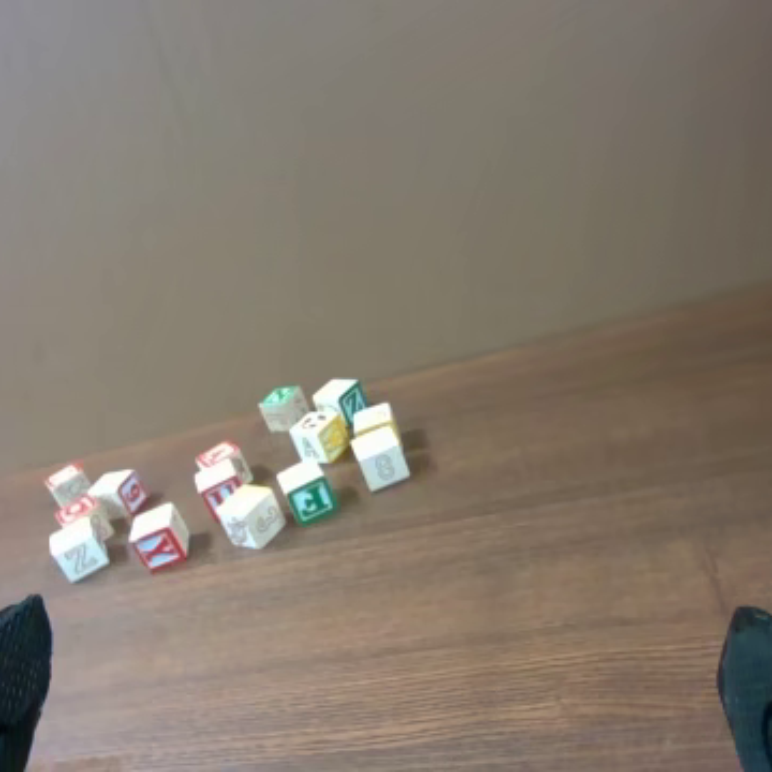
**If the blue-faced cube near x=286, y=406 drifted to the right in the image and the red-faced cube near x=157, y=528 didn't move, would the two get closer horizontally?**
No.

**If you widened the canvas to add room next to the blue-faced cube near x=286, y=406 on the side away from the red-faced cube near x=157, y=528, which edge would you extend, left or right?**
Right.

